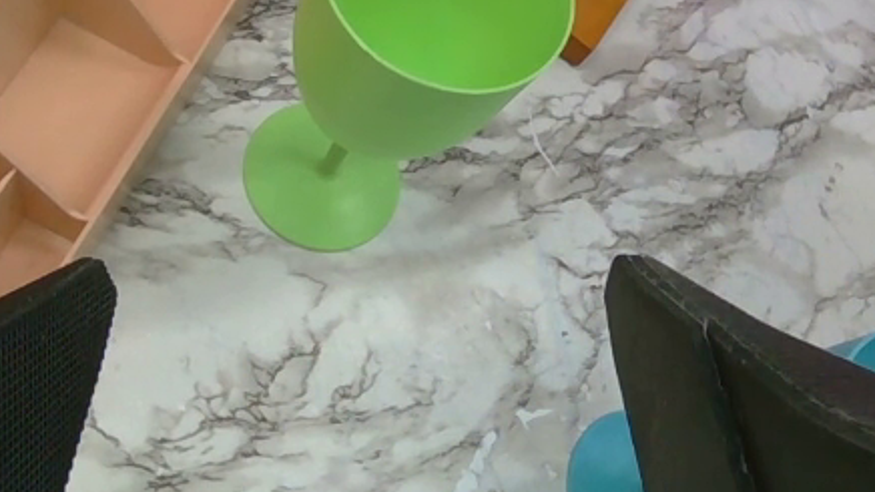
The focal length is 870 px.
Please estimate how far the green goblet near (434, 7) lies ahead of the gripper tips along its pointing axis. Give it in m. A rough figure will do.
0.17m ahead.
Q: lateral offset of the green goblet near (434, 7) from the end effector's fingertips. Give it in m. A rough figure will do.
Just about 0.02m to the right.
